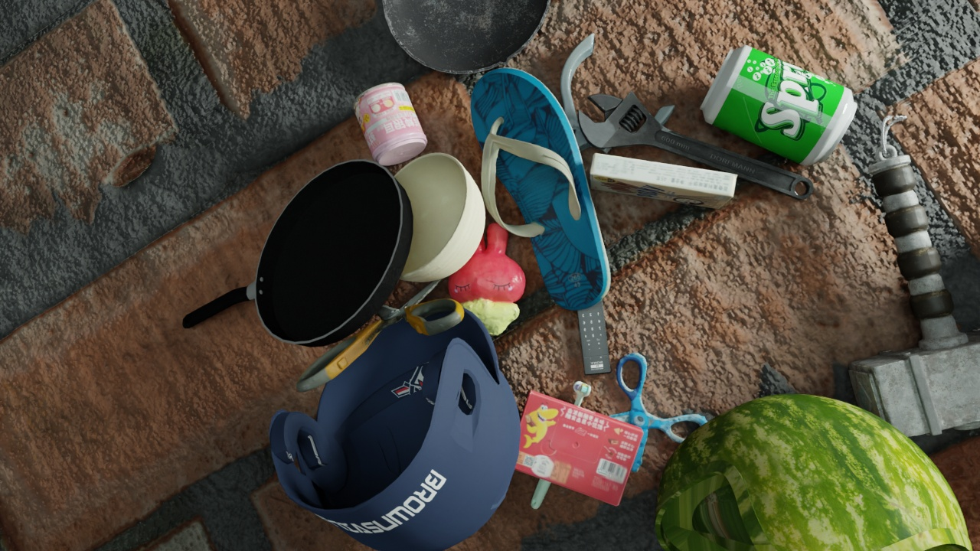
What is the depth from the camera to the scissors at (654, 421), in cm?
79.5
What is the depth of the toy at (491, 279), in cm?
81.1
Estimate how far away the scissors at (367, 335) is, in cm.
74.3
